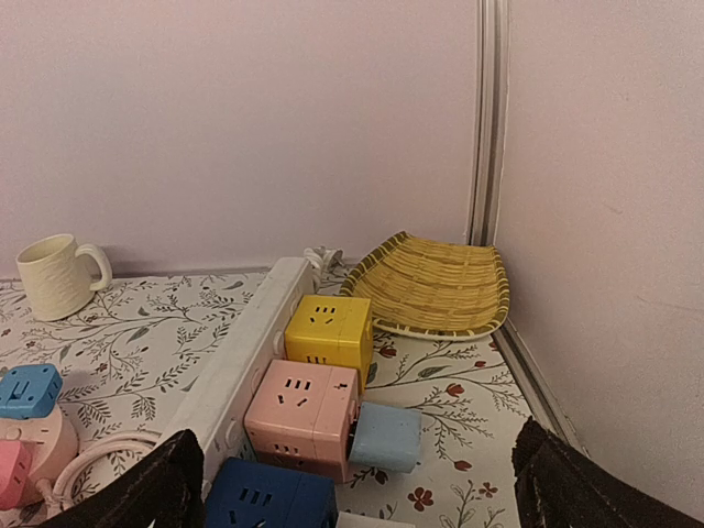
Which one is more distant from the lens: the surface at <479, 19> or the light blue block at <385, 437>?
The surface at <479, 19>.
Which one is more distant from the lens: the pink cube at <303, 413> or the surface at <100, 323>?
The surface at <100, 323>.
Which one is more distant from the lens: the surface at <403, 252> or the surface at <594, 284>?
The surface at <403, 252>.
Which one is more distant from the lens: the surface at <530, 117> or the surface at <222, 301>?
The surface at <222, 301>.
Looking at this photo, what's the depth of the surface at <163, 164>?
44.5 cm.
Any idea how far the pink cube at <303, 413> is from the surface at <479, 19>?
46.2 cm.
